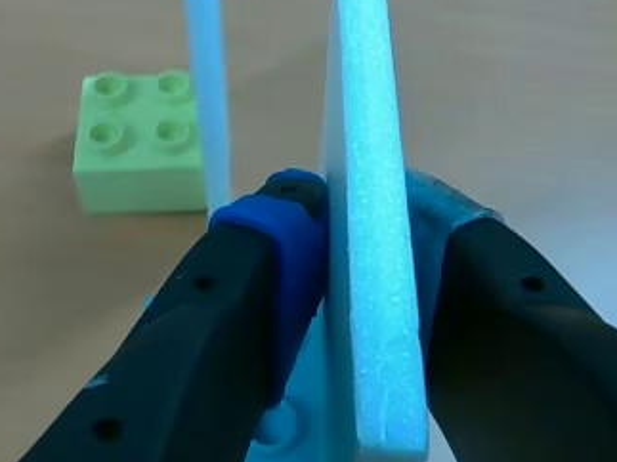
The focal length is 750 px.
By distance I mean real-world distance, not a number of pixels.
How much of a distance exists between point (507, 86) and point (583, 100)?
0.079ft

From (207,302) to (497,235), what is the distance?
0.128 ft

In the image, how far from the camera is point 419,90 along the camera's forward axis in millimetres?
225

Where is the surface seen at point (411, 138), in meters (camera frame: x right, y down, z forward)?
(0.029, -0.027, 0.214)

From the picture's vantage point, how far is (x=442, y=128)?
0.218 meters

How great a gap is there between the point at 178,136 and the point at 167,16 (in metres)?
0.067

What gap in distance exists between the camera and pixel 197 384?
75 millimetres

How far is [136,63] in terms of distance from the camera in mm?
217

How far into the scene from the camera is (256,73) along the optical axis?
8.67 inches

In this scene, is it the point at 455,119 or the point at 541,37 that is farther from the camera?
the point at 541,37

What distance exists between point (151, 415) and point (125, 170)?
0.114 m

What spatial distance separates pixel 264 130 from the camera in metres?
0.209

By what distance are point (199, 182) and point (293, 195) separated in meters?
0.072

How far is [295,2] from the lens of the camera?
239 mm

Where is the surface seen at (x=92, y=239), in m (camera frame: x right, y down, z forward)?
(-0.054, 0.002, 0.186)

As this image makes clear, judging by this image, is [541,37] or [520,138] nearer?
[520,138]

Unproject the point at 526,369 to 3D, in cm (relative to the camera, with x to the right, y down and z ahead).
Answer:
(2.4, 1.5, 8.4)

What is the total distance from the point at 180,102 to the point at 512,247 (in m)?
0.112

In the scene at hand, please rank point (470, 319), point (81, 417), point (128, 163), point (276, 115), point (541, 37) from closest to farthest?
point (81, 417) → point (470, 319) → point (128, 163) → point (276, 115) → point (541, 37)

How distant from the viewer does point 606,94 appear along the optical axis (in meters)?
0.233

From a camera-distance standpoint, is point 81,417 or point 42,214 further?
point 42,214

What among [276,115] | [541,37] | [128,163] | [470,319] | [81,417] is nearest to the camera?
[81,417]

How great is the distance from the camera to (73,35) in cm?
22.2
